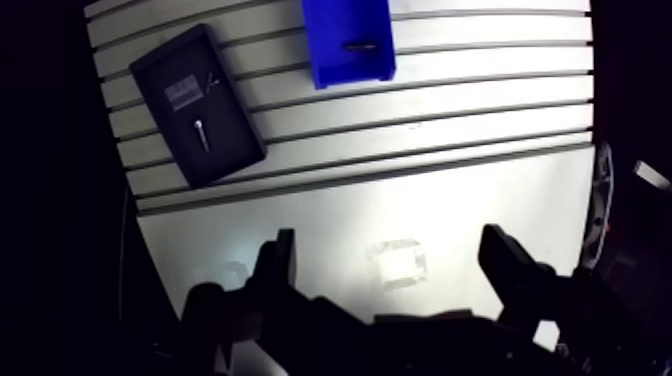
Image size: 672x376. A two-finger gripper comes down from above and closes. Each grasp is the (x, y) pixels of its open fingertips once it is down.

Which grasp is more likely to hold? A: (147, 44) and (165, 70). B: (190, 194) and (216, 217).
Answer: A

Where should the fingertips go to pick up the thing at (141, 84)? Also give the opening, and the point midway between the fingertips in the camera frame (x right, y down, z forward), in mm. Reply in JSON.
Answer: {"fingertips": [[166, 28], [180, 66]], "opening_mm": 62, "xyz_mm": [-208, -204, 486]}

